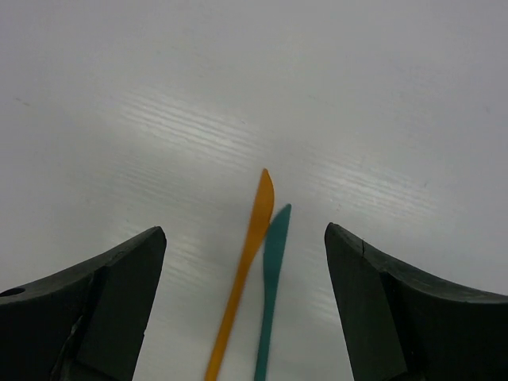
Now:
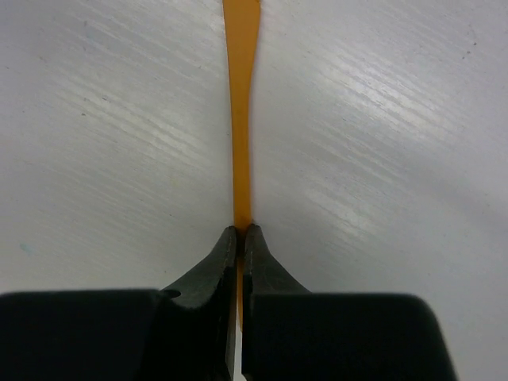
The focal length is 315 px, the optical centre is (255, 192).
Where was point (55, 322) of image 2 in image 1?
on the gripper
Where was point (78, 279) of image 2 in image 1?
out of view
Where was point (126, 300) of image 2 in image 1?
on the gripper
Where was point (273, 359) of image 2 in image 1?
on the gripper
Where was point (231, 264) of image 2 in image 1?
on the gripper
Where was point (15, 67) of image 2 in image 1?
[78, 251]
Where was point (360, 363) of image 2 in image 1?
on the gripper
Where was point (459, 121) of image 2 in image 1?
hidden
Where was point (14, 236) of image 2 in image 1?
hidden
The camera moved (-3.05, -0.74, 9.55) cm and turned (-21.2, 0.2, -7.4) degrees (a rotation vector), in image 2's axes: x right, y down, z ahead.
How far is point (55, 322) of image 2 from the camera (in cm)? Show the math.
Match in image 1: it moves with the camera, so can't triangulate
Depth by eye ≈ 3.2 cm
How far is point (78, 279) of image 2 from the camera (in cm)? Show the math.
Match in image 1: out of view, so can't triangulate
Depth by eye ≈ 16.3 cm
